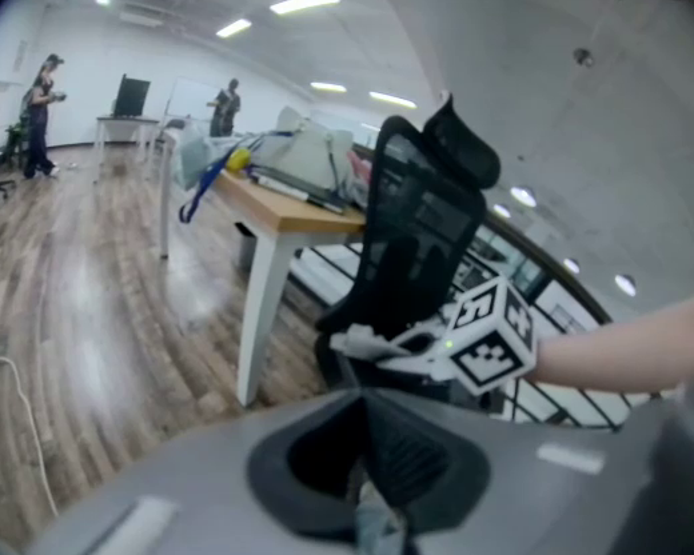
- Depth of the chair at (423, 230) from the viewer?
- 53.1cm.
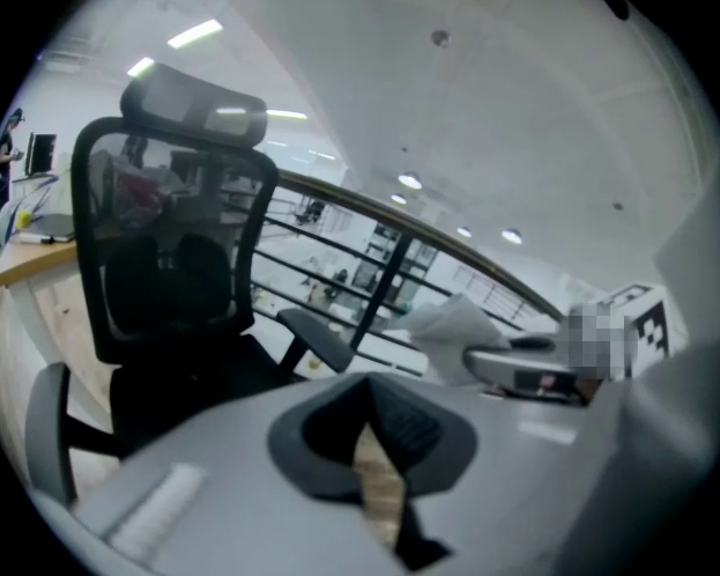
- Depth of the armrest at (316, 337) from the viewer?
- 41.9cm.
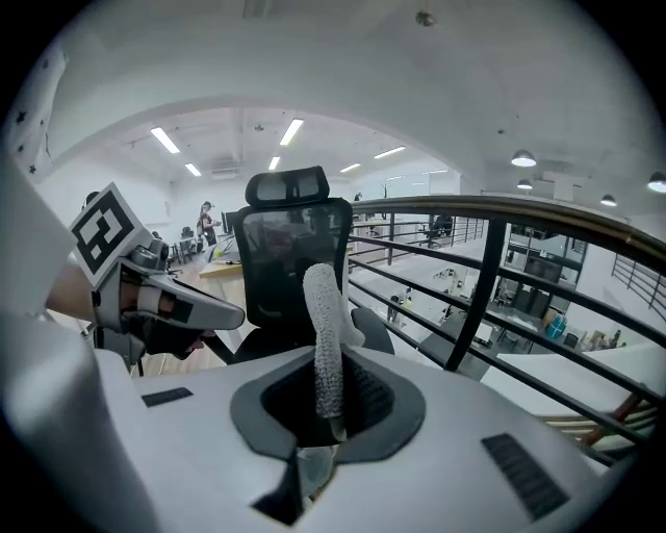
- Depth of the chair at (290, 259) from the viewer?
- 63.8cm.
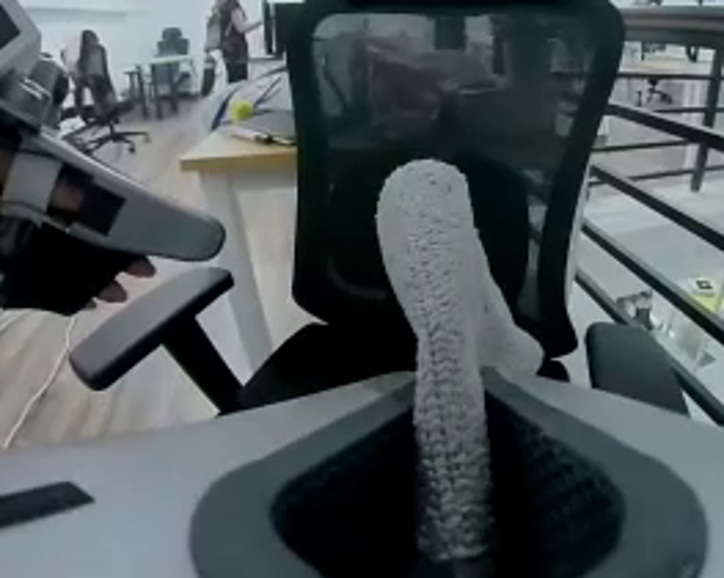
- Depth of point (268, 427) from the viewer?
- 9.0cm.
